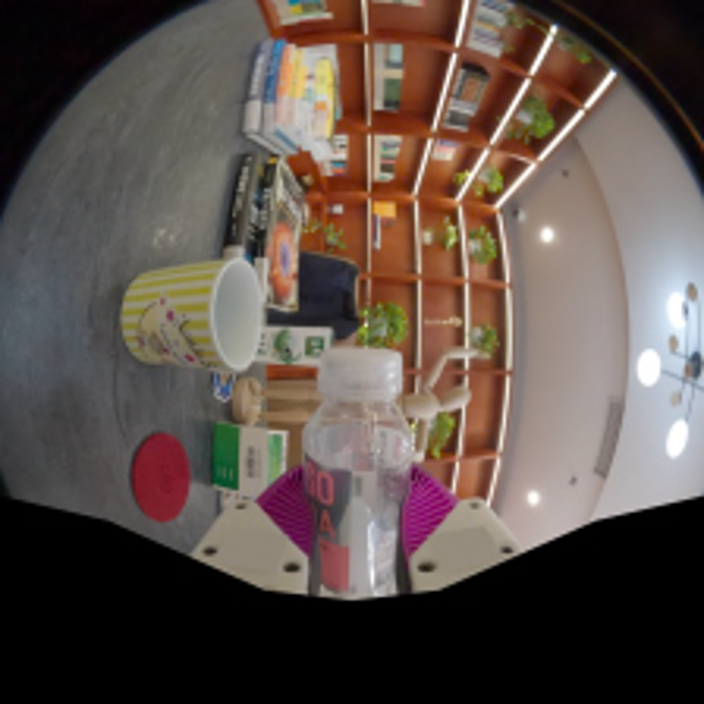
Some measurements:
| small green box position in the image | column 227, row 457 |
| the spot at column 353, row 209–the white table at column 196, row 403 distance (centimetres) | 256.1 |
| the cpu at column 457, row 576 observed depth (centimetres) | not visible |
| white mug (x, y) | column 196, row 312 |
